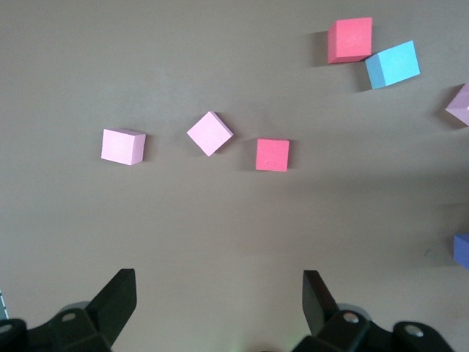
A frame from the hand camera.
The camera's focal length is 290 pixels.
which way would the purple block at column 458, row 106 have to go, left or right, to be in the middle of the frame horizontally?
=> left
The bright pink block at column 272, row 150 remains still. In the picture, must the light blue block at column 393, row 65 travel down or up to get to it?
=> down
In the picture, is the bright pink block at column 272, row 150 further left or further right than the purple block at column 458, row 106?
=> left
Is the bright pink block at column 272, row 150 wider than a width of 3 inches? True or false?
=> false
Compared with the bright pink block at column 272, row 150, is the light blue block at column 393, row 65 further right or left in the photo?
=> right
